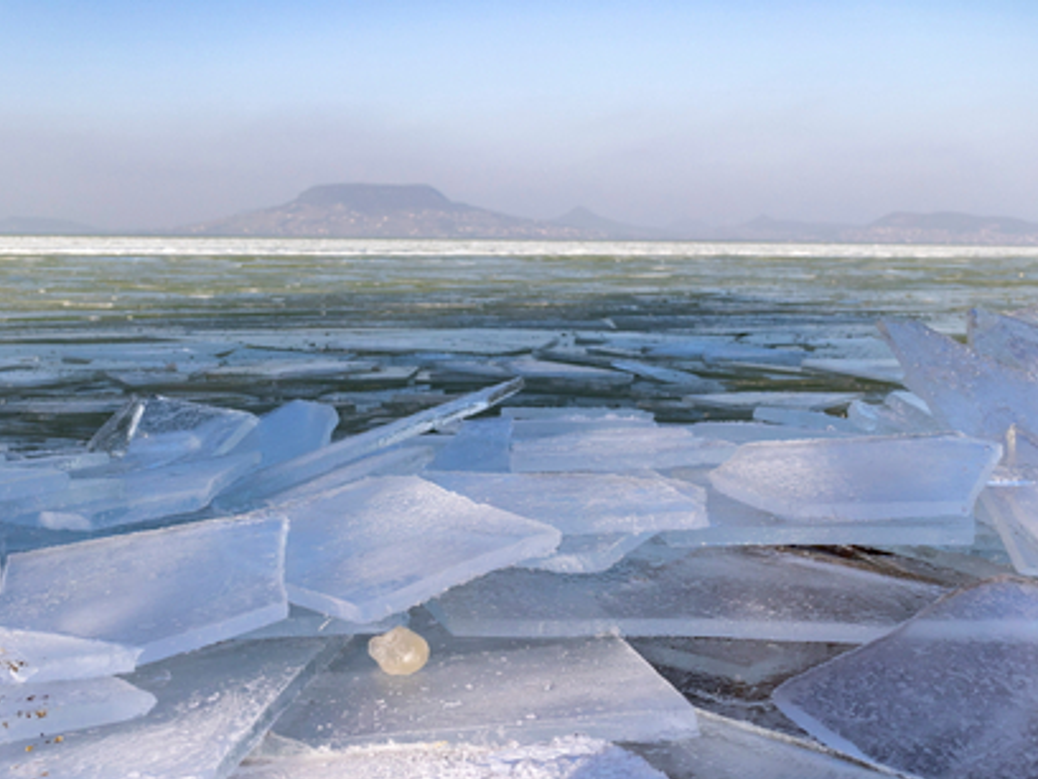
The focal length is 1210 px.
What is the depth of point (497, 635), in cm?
161.8
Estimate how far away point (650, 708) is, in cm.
138.1
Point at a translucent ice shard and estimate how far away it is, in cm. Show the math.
Position in the image: (693, 602)
Edge pixels: (428, 607), (942, 591)
Apparent size = √((942 - 428)² + (607 - 591)²) = 514 px
Real size ≈ 75.0 cm
Distance = focal length × real size / apparent size = 1210 × 75.0 / 514 = 176.6 cm
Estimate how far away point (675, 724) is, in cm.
137.7
